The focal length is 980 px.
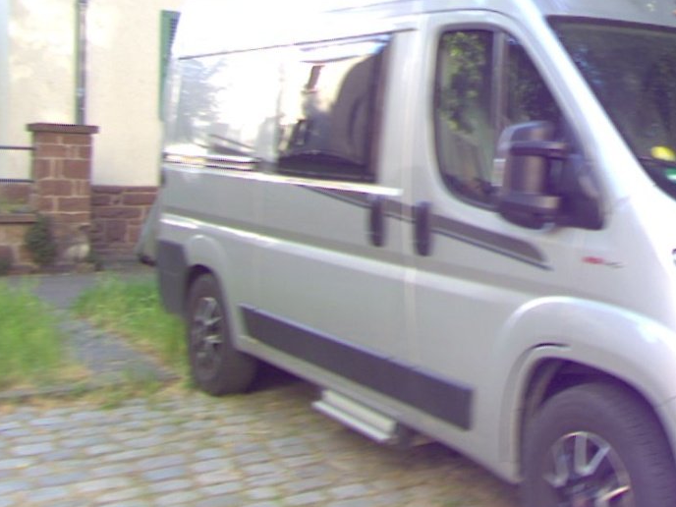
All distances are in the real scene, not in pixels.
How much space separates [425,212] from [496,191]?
0.54 meters

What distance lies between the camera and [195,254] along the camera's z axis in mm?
6328

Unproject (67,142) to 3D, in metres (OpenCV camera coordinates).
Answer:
(-2.79, -1.16, 11.26)

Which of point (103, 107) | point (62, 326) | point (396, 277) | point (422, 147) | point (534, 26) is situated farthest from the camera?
point (103, 107)

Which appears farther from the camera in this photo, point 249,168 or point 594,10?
point 249,168

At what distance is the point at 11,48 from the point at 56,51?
0.49 m

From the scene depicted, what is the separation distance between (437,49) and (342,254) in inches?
43.5

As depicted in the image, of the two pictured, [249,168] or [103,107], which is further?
[103,107]

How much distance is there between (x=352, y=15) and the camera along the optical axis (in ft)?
15.4

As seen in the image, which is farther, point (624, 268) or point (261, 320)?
point (261, 320)

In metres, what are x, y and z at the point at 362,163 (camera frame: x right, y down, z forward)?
(0.12, -0.40, 4.53)

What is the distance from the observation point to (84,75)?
42.1ft

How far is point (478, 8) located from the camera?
151 inches

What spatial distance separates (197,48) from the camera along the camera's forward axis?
257 inches

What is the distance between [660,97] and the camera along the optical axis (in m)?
4.86

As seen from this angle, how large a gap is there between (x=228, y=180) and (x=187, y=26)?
1309 millimetres

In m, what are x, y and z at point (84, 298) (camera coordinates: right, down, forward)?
(-1.94, 0.33, 8.47)

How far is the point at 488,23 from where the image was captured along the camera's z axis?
3.82 meters

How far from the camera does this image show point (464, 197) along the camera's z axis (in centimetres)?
381

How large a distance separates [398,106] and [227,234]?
6.30 ft

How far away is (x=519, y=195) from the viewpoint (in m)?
3.33

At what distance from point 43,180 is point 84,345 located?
4.70 m

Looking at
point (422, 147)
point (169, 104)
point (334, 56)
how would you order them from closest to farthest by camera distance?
point (422, 147)
point (334, 56)
point (169, 104)
